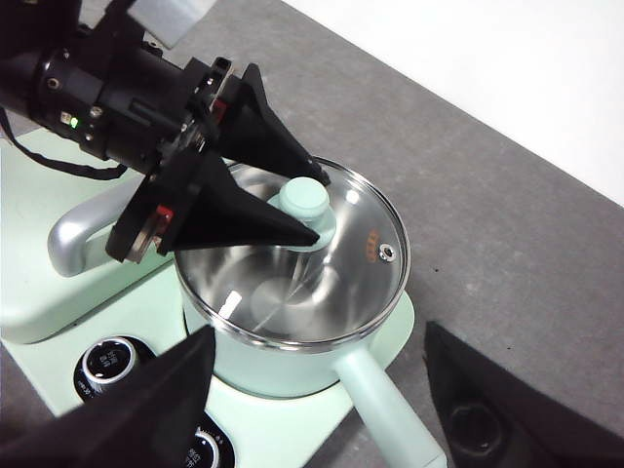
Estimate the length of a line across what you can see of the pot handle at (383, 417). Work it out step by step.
Physical size: about 2.8 cm
Edges: (368, 429), (407, 401)
Size in the image = sqrt((407 - 368)^2 + (429 - 401)^2) = 48 px
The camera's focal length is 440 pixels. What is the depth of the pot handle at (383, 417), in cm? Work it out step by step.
Depth = focal length * physical size / size in the image = 440 * 2.8 / 48 = 25.7 cm
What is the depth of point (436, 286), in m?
0.47
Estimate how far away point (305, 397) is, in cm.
31.9
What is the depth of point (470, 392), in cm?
9.2
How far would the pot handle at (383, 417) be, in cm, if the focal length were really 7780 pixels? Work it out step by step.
Depth = focal length * physical size / size in the image = 7780 * 2.8 / 48 = 453.8 cm
